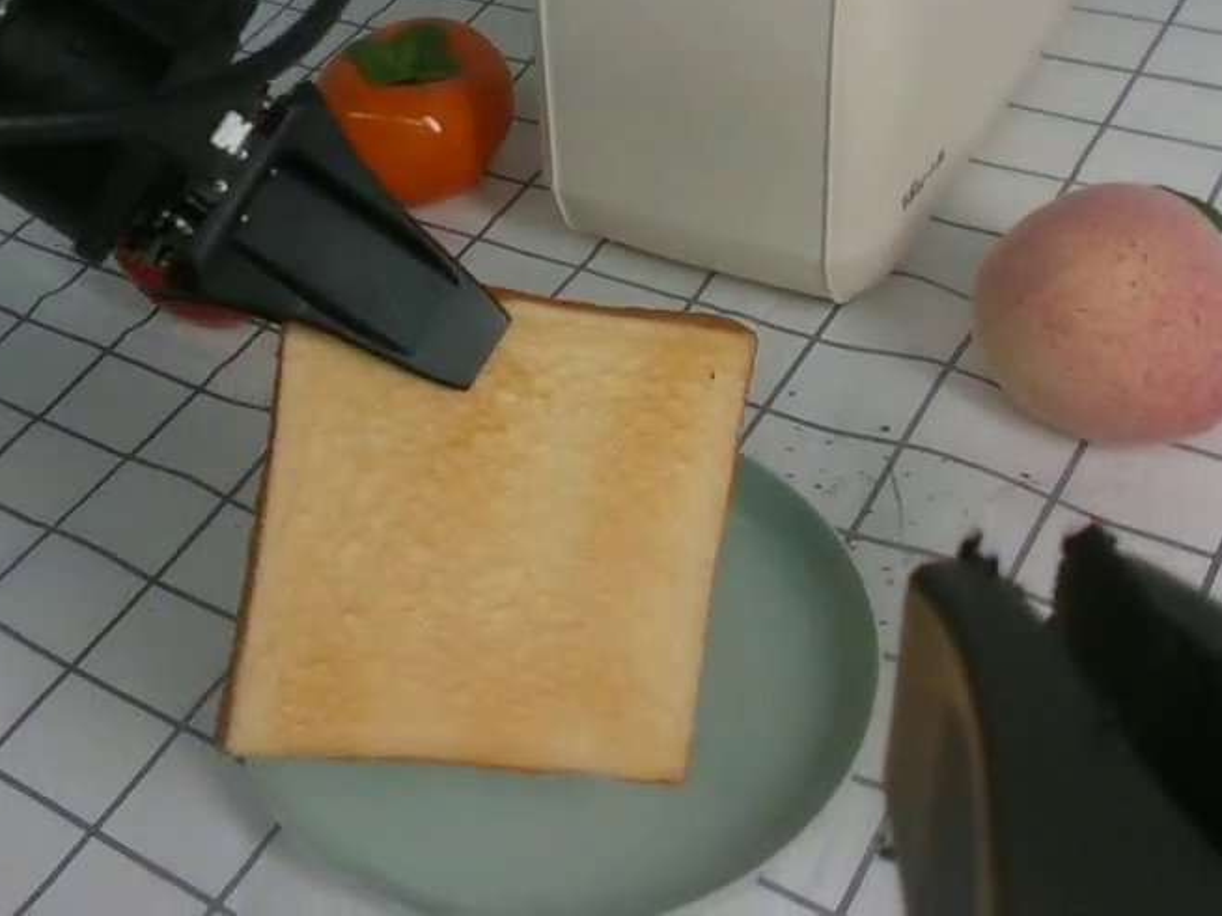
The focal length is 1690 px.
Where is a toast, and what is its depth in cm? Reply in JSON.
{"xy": [487, 536], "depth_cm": 41.6}
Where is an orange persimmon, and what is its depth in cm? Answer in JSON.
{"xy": [422, 97], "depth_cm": 67.0}
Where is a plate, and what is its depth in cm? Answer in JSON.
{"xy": [463, 838], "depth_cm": 46.5}
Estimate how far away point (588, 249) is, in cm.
66.1
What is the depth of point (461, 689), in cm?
42.2
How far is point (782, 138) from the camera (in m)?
0.552
